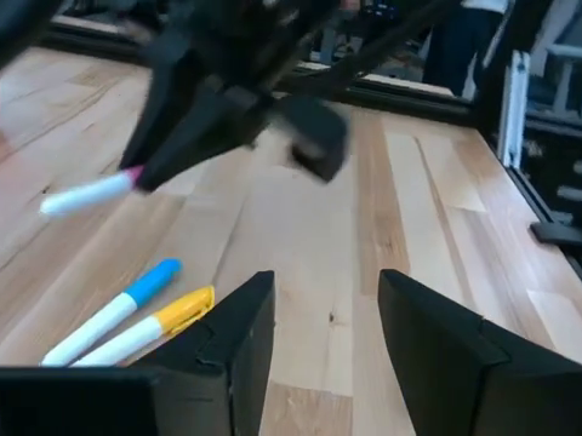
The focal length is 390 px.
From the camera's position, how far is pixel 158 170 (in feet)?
0.756

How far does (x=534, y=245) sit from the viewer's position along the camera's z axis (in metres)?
0.336

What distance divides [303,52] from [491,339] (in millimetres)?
231

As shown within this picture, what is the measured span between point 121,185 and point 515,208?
1.168 ft

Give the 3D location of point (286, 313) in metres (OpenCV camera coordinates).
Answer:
(-0.002, 0.057, 0.236)

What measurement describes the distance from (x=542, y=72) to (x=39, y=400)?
2.509 meters

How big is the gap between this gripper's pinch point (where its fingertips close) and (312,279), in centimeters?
15.5

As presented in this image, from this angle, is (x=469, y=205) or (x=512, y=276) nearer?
(x=512, y=276)

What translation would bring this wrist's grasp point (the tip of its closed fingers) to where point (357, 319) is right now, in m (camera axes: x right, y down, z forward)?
(0.029, 0.042, 0.130)

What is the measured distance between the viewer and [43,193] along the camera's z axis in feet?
0.965

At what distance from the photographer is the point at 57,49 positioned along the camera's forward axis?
56.4 cm

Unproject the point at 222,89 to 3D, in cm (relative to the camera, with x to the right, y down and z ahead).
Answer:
(-3.9, -7.4, 22.6)

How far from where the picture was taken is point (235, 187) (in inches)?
13.39

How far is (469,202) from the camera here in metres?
0.380

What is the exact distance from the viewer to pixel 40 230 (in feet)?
0.856

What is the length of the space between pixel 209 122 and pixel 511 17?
1.459 ft

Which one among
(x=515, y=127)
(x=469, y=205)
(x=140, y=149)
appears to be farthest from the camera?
(x=515, y=127)

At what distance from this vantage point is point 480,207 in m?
0.376

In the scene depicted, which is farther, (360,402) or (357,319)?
(357,319)

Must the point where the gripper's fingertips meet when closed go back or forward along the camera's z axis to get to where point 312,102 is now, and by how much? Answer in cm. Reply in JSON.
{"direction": "forward", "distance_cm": 10.2}

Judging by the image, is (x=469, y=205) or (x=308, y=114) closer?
(x=308, y=114)

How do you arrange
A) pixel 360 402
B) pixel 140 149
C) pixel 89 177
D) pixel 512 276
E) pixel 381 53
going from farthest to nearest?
pixel 381 53, pixel 89 177, pixel 512 276, pixel 140 149, pixel 360 402

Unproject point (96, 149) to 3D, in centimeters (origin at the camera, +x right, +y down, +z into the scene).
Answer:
(-17.6, -6.2, 35.7)

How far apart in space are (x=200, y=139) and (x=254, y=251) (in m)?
0.087

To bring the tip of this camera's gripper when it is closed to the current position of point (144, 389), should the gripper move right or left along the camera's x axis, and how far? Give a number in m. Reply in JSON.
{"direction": "left", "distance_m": 0.024}

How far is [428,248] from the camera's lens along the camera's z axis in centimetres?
30.9

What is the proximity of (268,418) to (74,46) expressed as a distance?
59.3 cm
